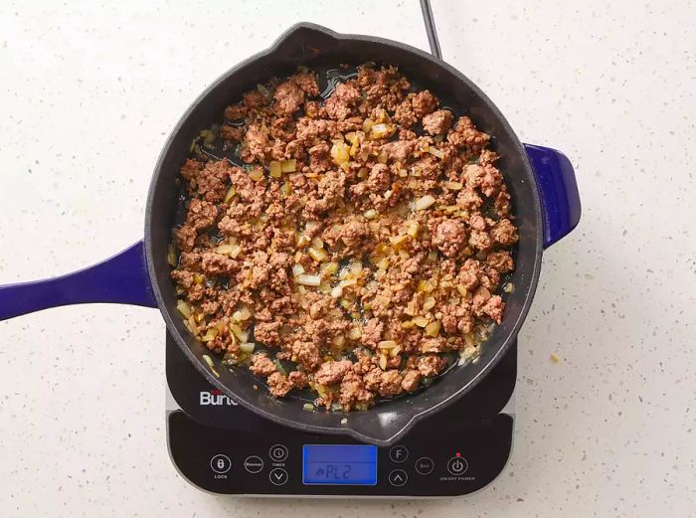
The real-world length of the blue lcd screen at 339,464 comes to approximately 6.3 cm.
Relative to the camera, the induction cooktop at 336,459 sits at a depth of 107.5 cm.
